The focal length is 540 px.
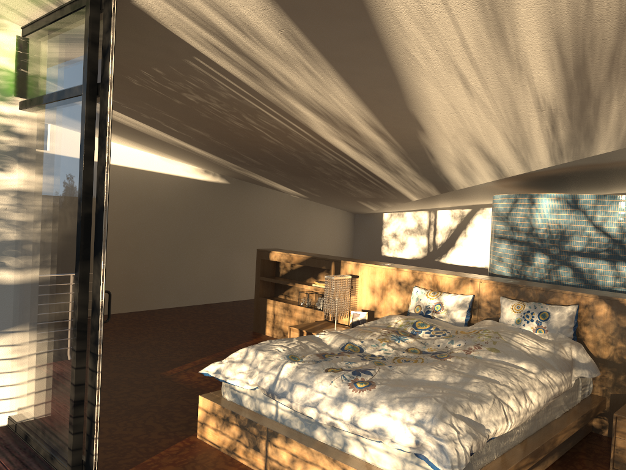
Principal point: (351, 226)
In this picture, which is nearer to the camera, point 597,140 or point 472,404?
point 472,404

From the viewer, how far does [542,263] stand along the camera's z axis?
4.93 metres

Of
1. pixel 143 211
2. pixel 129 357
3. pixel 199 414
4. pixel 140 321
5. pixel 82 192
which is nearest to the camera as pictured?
pixel 82 192

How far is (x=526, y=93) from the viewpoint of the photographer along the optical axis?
313 cm

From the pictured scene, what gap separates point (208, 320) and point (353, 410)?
181 inches

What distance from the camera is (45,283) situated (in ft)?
9.94

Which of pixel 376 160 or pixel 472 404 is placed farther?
pixel 376 160

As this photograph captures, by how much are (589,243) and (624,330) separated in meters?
1.11

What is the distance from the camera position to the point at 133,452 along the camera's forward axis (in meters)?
3.14

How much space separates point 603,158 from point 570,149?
0.43m

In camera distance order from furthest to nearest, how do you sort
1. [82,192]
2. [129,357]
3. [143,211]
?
[143,211]
[129,357]
[82,192]

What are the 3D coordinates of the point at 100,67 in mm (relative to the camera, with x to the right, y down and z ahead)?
(-1267, -809, 2737)

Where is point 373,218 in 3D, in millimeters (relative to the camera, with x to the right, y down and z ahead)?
(416, -151, 10037)

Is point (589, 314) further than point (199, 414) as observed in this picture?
Yes

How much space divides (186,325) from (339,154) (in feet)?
9.37

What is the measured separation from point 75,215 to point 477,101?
2.40 m

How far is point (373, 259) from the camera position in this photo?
10.0m

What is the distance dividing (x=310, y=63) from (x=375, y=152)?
2.00 meters

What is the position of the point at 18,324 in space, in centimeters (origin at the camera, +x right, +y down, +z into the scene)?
(-204, 60, 332)

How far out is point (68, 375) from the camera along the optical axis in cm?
281

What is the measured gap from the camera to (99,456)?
3.07 metres

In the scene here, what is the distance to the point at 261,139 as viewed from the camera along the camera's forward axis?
5.32m

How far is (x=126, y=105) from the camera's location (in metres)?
4.84
